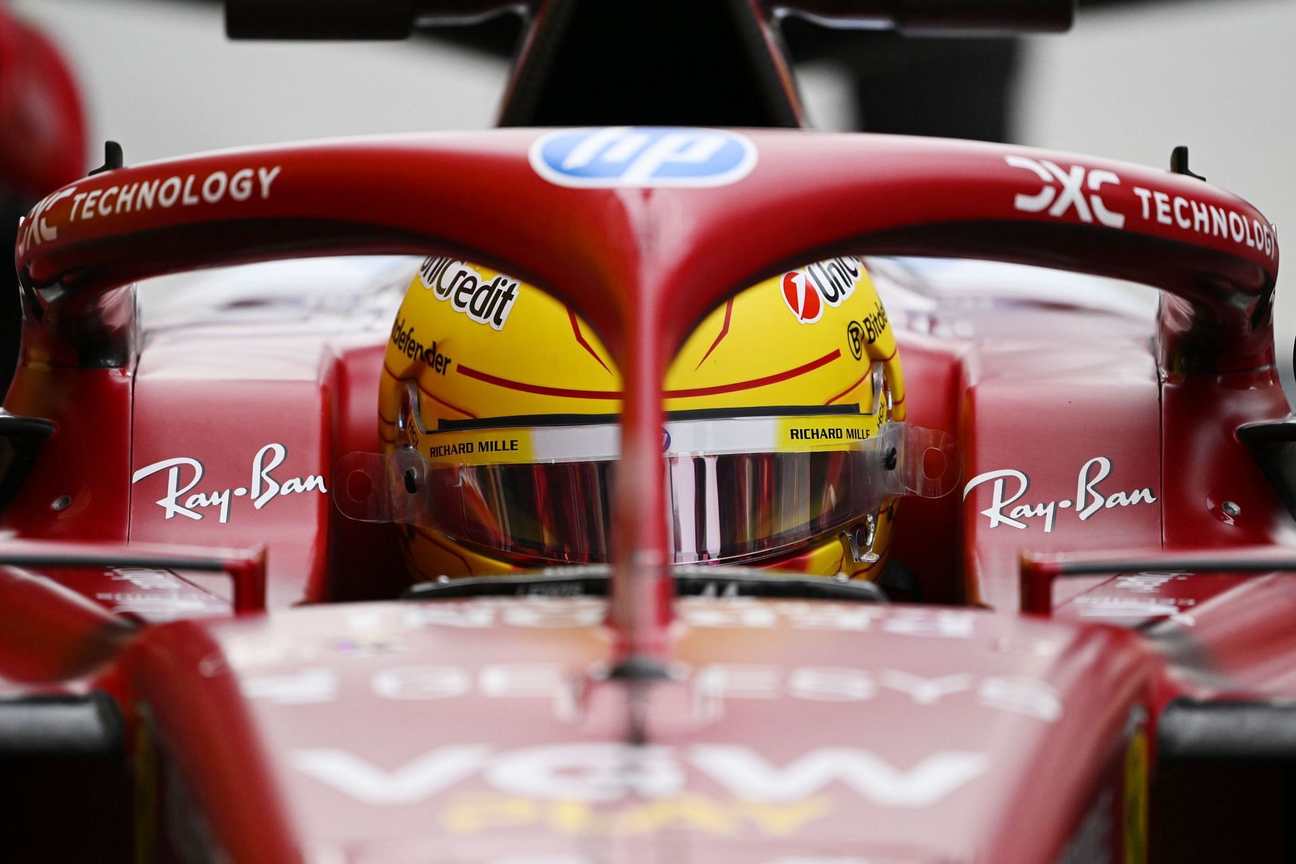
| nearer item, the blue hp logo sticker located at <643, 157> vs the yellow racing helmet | blue hp logo sticker |
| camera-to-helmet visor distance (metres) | 1.10 |
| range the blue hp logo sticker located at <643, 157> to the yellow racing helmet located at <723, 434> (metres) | 0.23 |
